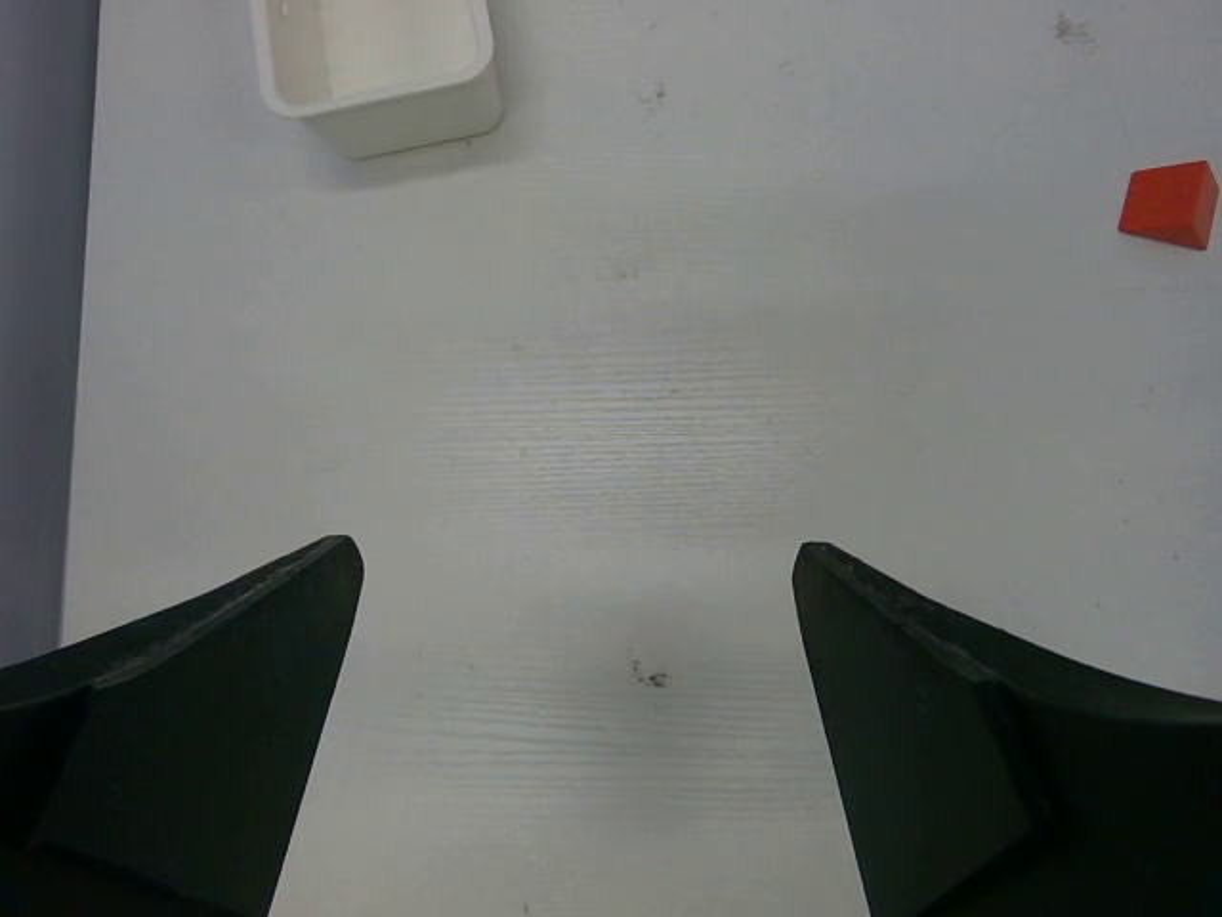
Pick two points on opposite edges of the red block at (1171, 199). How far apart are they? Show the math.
Physical size ≈ 3.3 cm
Edges: (1163, 239), (1179, 165)
Apparent size = √((1179 - 1163)² + (239 - 165)²) = 76 px
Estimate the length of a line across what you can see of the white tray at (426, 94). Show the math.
Physical size ≈ 9.6 cm
Edges: (260, 79), (495, 79)
Apparent size = 495 - 260 = 235 px
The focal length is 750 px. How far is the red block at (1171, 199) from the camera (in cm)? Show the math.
Depth = focal length × physical size / apparent size = 750 × 3.3 / 76 = 32.6 cm
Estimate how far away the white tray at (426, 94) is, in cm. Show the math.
Depth = focal length × physical size / apparent size = 750 × 9.6 / 235 = 30.6 cm
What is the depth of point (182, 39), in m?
0.375
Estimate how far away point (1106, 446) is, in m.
0.324
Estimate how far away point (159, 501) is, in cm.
35.6
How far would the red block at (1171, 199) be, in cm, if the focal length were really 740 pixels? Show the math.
Depth = focal length × physical size / apparent size = 740 × 3.3 / 76 = 32.1 cm
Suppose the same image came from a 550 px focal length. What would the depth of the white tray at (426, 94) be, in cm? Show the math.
Depth = focal length × physical size / apparent size = 550 × 9.6 / 235 = 22.5 cm
